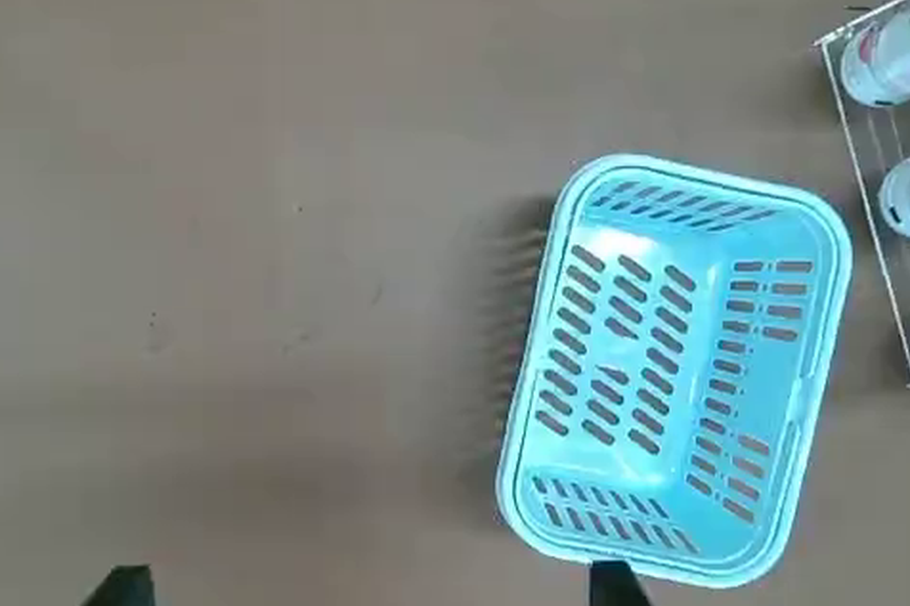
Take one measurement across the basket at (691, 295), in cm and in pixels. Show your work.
True size ~ 19.6 cm
Opposite edges: (529, 340), (818, 404)
Apparent size = sqrt((818 - 529)**2 + (404 - 340)**2) = 296 px
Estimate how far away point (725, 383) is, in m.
0.601
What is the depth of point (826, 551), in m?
0.646
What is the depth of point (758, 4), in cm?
61.9
